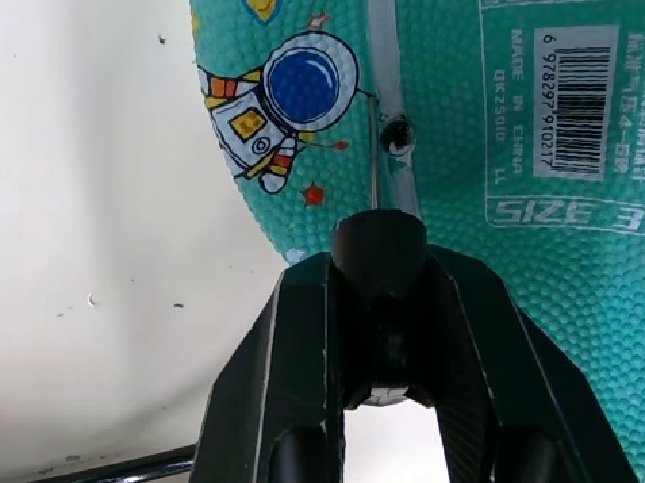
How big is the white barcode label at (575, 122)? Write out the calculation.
True span ≈ 2.8 cm
Endpoints: (575, 177), (576, 27)
Span in pixels = √((576 - 575)² + (177 - 27)²) = 150 px
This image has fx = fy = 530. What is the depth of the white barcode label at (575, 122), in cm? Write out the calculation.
Distance = focal length × true span / span in pixels = 530 × 2.8 / 150 = 9.9 cm
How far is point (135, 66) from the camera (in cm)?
12.8
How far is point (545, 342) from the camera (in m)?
0.070
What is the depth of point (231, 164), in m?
0.109
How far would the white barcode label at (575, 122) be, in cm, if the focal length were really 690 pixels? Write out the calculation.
Distance = focal length × true span / span in pixels = 690 × 2.8 / 150 = 12.9 cm
